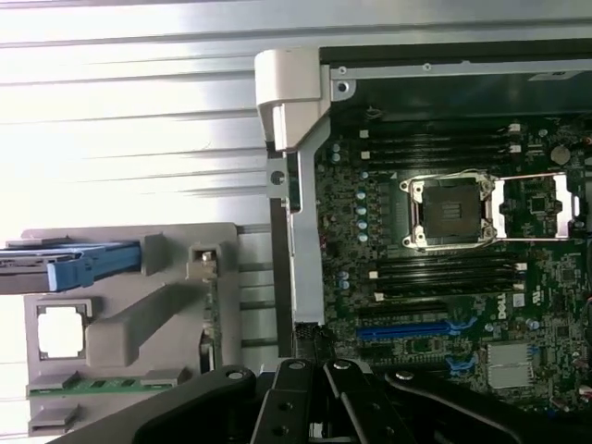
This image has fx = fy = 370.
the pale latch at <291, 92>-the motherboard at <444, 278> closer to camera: pale latch
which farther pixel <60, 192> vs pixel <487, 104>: pixel <60, 192>
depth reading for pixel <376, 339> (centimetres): 37
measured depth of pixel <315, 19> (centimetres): 37
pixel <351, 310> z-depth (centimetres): 36
